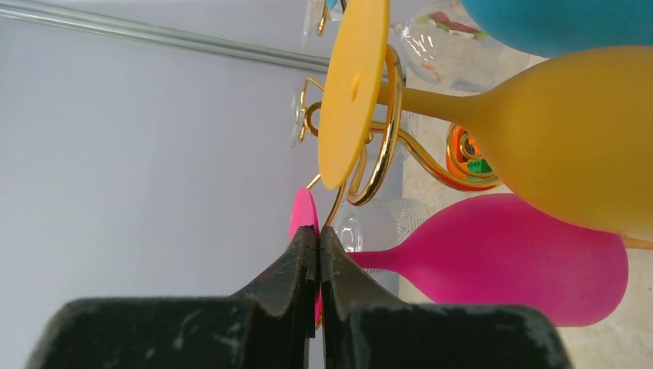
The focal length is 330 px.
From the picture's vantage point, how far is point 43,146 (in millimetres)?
688

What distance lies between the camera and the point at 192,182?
0.756 metres

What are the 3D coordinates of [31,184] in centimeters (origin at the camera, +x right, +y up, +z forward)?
(-60.6, 0.5, 67.6)

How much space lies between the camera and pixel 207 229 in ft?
2.469

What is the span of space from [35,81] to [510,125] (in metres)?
0.917

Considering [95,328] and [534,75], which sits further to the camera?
[534,75]

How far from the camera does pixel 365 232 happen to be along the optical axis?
27.5 centimetres

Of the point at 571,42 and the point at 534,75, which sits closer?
the point at 534,75

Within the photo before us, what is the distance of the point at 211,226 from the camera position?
756 millimetres

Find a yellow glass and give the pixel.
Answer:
(554,131)

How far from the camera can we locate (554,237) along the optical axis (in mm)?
171

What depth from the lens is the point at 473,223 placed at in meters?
0.179

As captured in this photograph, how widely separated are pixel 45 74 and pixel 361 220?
0.805 metres

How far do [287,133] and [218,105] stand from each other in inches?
6.90

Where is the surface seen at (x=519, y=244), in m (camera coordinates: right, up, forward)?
(0.099, -0.030, 0.170)

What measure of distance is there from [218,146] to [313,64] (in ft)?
1.034

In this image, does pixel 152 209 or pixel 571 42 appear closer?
pixel 571 42

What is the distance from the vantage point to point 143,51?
0.759 meters
